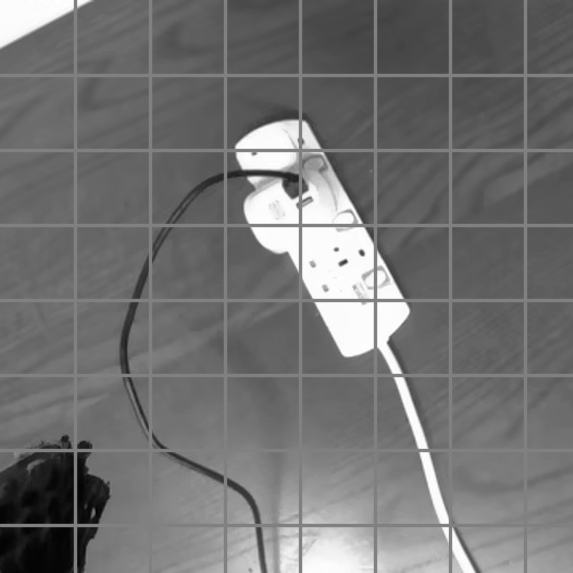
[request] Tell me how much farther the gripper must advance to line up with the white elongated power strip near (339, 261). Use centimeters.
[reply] 31.8
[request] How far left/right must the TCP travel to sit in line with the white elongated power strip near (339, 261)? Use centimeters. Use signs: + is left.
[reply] -0.9
